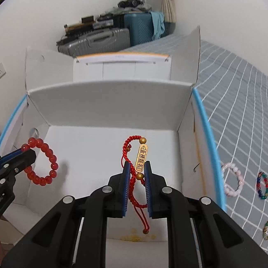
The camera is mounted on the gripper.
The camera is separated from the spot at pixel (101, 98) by 20.9 centimeters.
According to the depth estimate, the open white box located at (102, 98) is 21.0 centimeters from the camera.
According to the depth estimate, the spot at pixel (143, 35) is 70.5 centimeters from the camera.
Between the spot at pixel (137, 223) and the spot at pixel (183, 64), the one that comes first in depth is the spot at pixel (137, 223).
